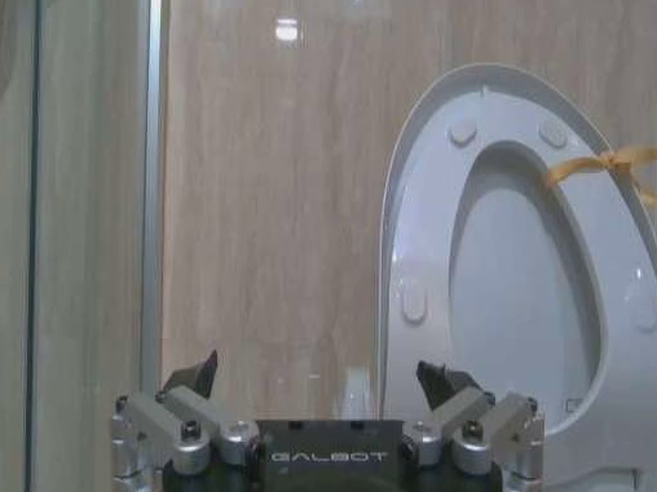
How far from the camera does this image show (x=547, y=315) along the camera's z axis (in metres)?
0.623

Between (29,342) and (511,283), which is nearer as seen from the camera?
(29,342)

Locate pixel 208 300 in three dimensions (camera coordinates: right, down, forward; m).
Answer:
(-0.239, 0.080, 0.818)

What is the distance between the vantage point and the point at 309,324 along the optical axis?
835mm

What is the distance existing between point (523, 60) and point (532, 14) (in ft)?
0.247

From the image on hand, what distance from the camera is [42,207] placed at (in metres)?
0.488

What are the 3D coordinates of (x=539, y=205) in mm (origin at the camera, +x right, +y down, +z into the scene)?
(307, -44, 637)

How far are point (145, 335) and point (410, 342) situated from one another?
53.7 cm

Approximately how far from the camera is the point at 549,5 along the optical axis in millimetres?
913

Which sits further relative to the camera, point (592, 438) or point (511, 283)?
point (511, 283)

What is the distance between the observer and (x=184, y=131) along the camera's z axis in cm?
83.7

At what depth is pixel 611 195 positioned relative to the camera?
23.75 inches

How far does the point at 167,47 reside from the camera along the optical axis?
841 millimetres

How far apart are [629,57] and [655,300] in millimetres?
555

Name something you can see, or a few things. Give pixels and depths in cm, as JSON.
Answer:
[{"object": "raised lid", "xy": [521, 280], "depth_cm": 63.0}]

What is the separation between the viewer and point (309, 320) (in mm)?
836

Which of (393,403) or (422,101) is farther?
(422,101)

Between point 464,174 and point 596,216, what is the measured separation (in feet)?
0.589
